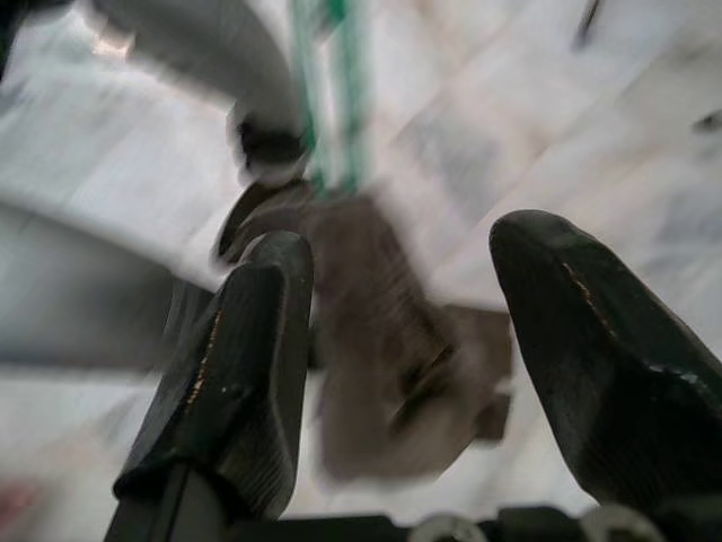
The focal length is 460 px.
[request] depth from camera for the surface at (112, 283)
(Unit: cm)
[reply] 27.7 centimeters, roughly.
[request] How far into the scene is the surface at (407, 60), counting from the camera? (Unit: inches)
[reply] Around 38.5 inches.
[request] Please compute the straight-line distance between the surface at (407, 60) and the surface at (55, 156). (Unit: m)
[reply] About 0.773 meters.
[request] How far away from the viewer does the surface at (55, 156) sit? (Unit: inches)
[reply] Its depth is about 37.5 inches.
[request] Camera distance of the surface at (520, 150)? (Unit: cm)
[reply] Its depth is about 90.1 centimeters.
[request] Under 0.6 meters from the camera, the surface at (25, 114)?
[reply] No
